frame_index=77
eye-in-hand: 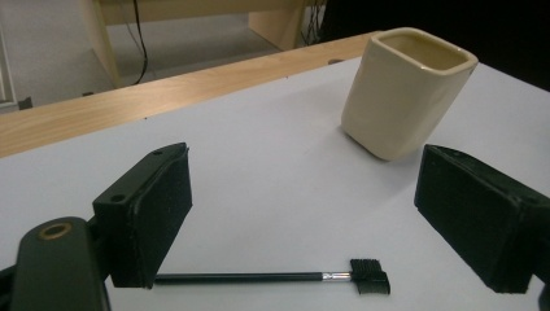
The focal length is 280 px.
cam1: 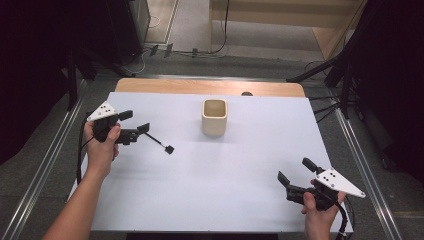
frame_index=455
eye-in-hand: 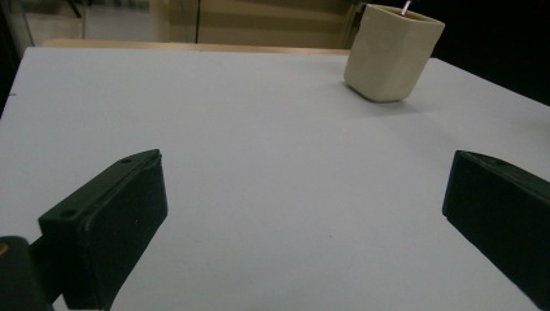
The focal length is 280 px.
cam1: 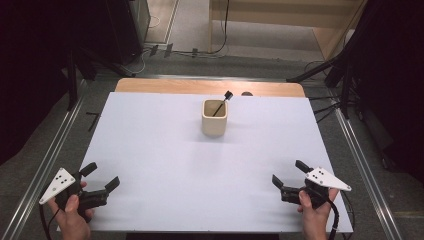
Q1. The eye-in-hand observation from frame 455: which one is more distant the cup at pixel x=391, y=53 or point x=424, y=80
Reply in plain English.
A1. Farther: point x=424, y=80

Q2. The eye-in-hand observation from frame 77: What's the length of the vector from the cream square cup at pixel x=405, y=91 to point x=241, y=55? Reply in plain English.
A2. roughly 183.3 cm

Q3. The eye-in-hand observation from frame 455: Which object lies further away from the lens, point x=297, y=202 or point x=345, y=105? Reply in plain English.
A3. Point x=345, y=105, it's more distant.

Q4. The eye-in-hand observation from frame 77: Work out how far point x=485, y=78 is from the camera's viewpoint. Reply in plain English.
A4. That's 49.4 cm.

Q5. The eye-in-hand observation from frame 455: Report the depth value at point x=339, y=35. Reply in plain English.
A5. About 191.1 cm from the camera.

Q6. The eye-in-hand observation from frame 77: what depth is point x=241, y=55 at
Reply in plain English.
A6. 192.8 cm or so.

